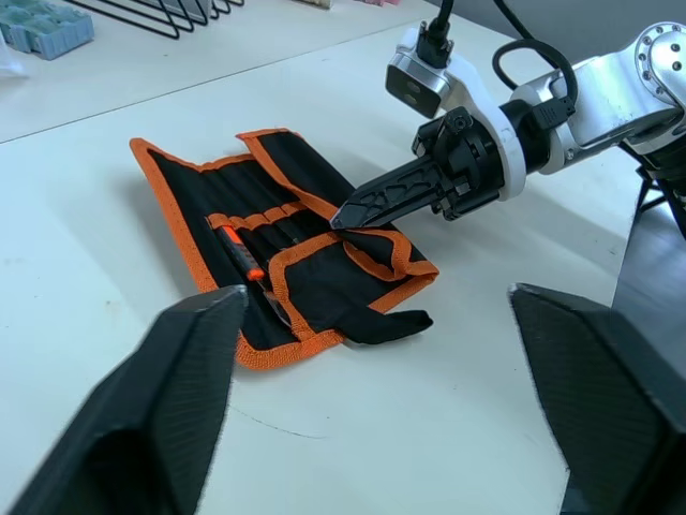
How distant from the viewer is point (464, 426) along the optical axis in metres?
0.212

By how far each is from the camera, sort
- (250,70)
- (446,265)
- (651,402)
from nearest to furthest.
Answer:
(651,402) → (446,265) → (250,70)

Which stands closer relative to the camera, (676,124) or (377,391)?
(377,391)

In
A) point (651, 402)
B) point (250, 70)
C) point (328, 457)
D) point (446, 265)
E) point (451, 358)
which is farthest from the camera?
point (250, 70)

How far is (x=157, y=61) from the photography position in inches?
15.99

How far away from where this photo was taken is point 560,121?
0.791 ft

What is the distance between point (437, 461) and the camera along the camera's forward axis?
0.197 m

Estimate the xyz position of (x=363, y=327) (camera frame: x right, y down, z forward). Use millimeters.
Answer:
(13, 38, 233)

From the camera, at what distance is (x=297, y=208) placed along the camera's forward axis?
0.281m

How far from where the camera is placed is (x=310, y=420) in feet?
0.648

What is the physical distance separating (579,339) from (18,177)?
31.9cm

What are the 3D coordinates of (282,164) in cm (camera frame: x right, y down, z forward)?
(-4.2, -6.7, 30.6)

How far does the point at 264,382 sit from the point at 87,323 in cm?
9.2

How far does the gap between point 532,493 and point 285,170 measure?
0.241 m

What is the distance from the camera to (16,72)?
0.348m

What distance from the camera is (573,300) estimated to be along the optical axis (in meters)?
0.083

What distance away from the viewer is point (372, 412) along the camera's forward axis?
20.7 centimetres

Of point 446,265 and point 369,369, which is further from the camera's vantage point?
point 446,265

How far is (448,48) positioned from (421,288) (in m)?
0.145

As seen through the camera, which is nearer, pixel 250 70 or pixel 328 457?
pixel 328 457

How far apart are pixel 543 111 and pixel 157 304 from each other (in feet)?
0.795

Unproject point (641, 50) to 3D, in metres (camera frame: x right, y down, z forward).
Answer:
(0.184, -0.126, 0.253)

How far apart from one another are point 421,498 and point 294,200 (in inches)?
7.51
